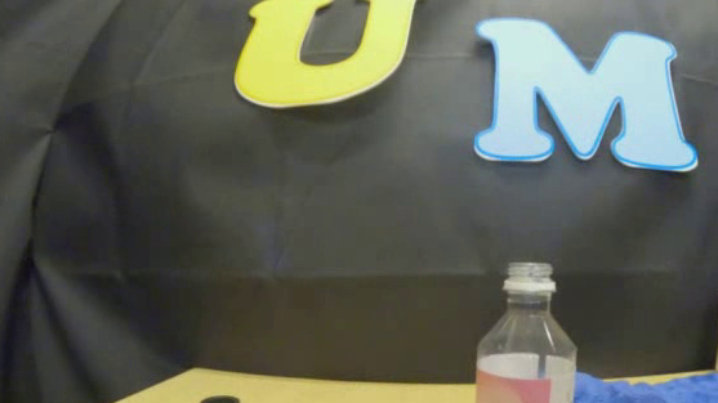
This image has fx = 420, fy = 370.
Please report the distance between the lens and the spot at <169, 294>. Report lengths in centimetres.
64.9 centimeters
Tell me the distance between the spot at <194, 381> and the spot at <334, 72>. Report lengths in centimetres.
60.1 centimeters
What distance is the spot at <598, 234> from the camera at in centimetres?
52.7 centimeters
Find the real distance, not the image one, between the spot at <308, 225> and the spot at <589, 243>. Report lengths in centimetres.
41.8 centimeters
